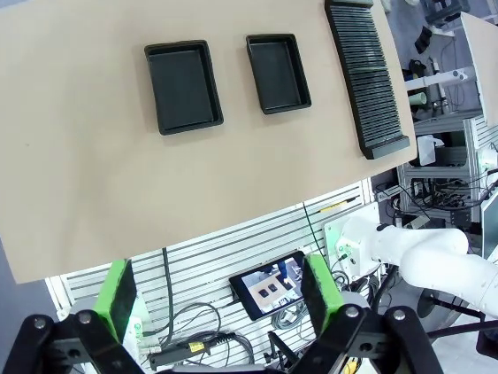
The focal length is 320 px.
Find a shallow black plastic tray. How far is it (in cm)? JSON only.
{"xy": [187, 105], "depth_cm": 67.2}
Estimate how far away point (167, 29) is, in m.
0.657
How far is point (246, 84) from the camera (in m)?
0.720
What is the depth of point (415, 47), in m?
2.262
